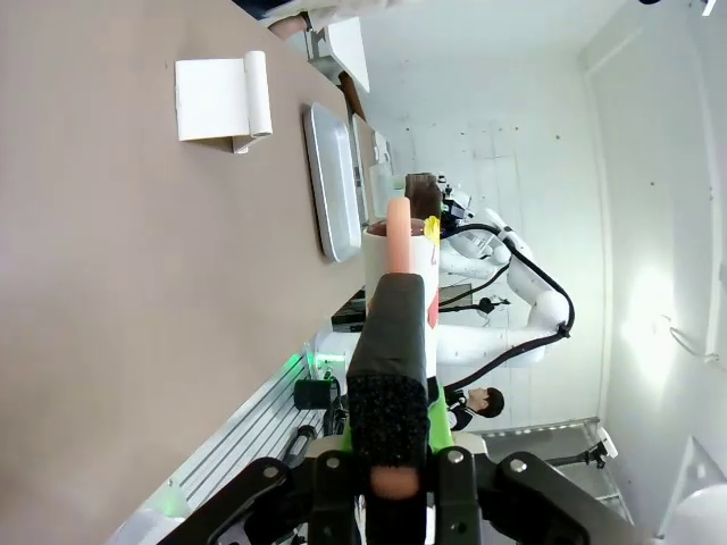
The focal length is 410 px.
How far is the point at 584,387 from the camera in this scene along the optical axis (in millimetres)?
3748

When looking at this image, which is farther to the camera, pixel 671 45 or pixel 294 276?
pixel 671 45

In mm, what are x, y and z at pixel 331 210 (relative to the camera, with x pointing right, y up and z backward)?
(-78, 161, -967)

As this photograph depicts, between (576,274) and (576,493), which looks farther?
(576,274)

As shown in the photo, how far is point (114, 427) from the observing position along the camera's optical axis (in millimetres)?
293

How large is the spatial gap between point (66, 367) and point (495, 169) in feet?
12.634

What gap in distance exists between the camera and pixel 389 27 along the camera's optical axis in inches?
120.05

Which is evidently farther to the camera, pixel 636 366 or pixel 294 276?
pixel 636 366

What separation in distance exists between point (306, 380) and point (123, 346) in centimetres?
73.3

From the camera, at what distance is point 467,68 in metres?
3.521

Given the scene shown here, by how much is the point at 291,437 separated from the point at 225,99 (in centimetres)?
79.0

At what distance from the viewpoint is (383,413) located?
9.3 centimetres

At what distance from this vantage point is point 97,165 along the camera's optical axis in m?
0.300

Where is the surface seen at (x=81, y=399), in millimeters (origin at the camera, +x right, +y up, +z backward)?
(-224, -95, -264)

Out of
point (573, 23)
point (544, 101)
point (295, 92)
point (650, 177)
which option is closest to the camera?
point (295, 92)

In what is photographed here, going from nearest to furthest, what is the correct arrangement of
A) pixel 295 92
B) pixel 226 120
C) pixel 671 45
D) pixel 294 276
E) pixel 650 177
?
pixel 226 120, pixel 294 276, pixel 295 92, pixel 671 45, pixel 650 177

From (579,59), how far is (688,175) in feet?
6.516

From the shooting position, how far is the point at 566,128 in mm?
3396

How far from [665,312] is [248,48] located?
2.988 meters

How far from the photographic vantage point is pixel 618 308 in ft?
10.782

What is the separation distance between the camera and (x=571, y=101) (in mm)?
3328

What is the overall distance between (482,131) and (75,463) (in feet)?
12.905

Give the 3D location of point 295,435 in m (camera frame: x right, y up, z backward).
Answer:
(-0.169, -0.387, -0.965)
